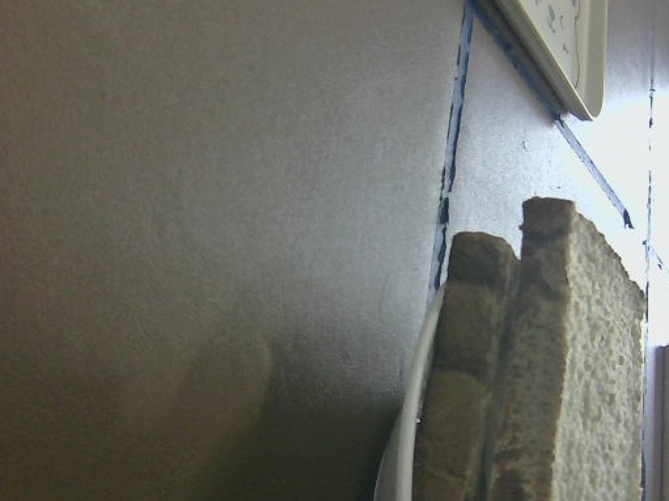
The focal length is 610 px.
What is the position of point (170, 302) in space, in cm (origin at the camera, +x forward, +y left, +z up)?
(15.1, 4.0, -1.3)

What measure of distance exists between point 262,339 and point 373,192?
74 mm

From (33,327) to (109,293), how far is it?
18 millimetres

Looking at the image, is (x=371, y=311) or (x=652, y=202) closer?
(x=371, y=311)

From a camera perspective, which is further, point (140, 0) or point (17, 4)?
point (140, 0)

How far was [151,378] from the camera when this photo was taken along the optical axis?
146 mm

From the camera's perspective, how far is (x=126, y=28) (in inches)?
5.69

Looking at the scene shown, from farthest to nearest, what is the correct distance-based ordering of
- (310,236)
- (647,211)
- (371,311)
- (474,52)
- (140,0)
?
(647,211), (474,52), (371,311), (310,236), (140,0)

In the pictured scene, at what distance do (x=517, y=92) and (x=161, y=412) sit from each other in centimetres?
26.3

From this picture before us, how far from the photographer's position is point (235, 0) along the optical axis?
0.561 ft

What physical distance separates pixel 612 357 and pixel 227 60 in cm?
14.4

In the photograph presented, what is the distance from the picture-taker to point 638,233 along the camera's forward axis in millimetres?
547

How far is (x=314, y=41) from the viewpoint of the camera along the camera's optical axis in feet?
0.646

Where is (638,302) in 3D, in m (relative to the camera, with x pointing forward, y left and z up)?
(0.212, -0.108, -0.019)

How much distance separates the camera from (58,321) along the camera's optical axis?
129 mm

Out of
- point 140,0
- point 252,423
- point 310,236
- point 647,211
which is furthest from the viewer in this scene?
point 647,211

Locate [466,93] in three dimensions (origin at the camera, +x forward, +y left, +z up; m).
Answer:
(0.281, -0.062, 0.073)

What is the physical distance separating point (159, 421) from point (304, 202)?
0.254 feet

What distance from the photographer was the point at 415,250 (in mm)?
241

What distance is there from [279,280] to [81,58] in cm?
7.8

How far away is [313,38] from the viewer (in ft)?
0.646

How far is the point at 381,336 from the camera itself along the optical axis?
8.65 inches

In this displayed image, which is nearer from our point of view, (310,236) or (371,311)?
(310,236)
